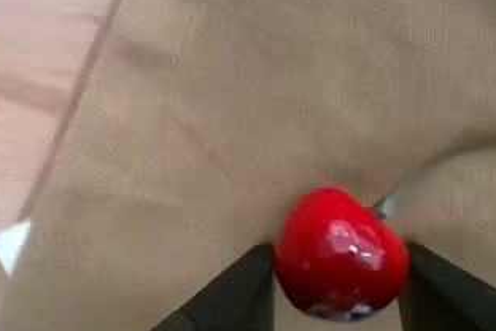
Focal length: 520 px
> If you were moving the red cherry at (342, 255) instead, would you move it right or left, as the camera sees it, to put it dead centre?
left
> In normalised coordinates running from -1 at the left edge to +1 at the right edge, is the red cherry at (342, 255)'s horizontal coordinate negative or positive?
positive
